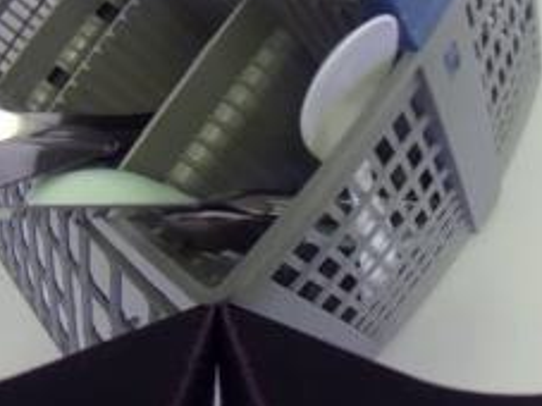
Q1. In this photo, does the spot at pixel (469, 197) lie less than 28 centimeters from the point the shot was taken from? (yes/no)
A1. Yes.

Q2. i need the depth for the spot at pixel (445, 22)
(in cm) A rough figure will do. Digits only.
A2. 11

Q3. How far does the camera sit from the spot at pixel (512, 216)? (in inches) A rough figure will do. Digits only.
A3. 8

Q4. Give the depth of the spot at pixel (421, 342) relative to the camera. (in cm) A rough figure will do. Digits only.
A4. 20

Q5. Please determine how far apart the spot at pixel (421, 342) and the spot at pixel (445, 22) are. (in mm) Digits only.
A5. 127

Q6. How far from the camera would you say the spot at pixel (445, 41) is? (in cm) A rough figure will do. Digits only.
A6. 11

